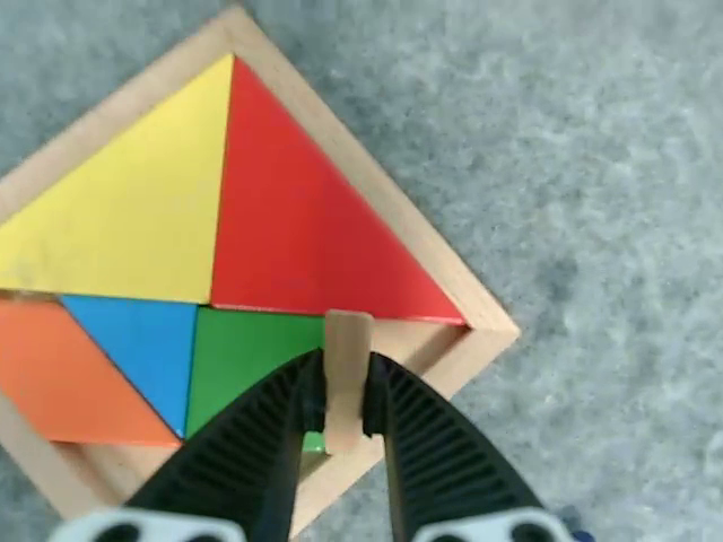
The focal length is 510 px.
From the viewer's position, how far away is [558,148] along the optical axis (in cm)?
15.2

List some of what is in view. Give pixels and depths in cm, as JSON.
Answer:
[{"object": "small blue triangle", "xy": [142, 338], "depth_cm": 13.0}, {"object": "yellow triangle", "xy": [136, 203], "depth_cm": 13.2}, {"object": "red triangle", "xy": [295, 237], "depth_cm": 13.5}]

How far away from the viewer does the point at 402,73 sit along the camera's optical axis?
15.0cm

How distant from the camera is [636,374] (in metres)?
0.149

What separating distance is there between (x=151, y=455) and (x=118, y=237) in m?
0.059

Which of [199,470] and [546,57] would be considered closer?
[199,470]

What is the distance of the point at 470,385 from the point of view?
14.6 cm

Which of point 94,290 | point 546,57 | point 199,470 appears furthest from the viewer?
point 546,57

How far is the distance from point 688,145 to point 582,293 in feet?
0.187

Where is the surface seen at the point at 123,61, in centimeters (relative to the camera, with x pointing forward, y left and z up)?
(14.4, 7.1, 5.9)

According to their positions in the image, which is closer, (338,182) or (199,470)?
(199,470)

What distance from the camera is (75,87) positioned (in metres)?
0.143

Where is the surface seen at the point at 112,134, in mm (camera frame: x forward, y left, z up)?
(134, 69, 36)

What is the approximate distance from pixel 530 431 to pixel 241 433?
8.8 cm

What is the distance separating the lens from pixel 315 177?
0.448 ft

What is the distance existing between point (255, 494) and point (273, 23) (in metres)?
0.127

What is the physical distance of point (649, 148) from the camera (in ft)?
0.507

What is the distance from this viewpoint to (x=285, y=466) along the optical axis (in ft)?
0.298
